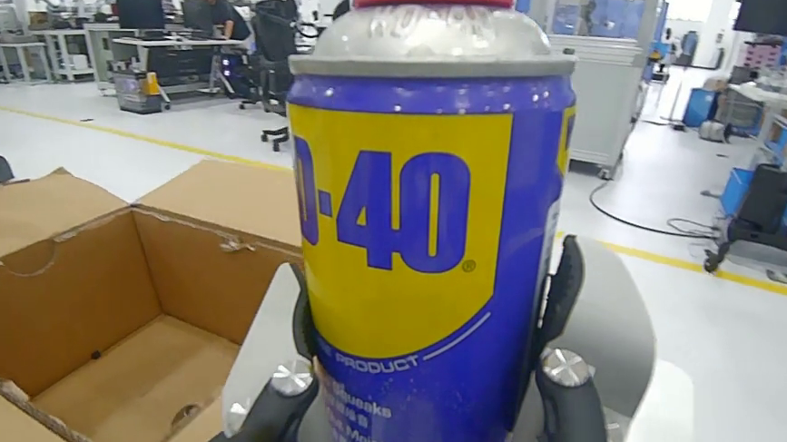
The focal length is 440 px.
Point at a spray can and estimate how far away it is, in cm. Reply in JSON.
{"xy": [429, 107], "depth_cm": 7.1}
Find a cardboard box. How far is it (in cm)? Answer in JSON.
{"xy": [50, 354], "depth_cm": 44.2}
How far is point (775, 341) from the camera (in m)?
1.59
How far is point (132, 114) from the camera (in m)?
4.07
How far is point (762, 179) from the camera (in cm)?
198.5
